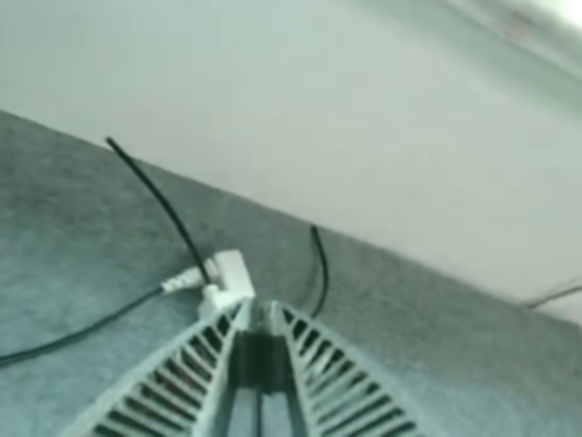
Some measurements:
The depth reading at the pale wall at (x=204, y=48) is 0.356 meters.
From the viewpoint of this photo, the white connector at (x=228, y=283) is 0.391 meters away.
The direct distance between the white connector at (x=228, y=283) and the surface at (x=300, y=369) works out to 0.289 meters.
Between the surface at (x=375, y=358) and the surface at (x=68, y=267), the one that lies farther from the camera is the surface at (x=375, y=358).
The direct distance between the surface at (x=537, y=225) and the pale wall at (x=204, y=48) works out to 0.311 meters.
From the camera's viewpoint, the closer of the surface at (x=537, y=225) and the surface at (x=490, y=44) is the surface at (x=490, y=44).
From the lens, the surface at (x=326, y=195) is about 0.463 meters away.
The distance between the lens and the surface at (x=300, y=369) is 0.106 meters.
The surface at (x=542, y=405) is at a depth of 0.503 meters.
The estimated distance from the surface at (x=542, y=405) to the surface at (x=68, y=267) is 0.420 meters.
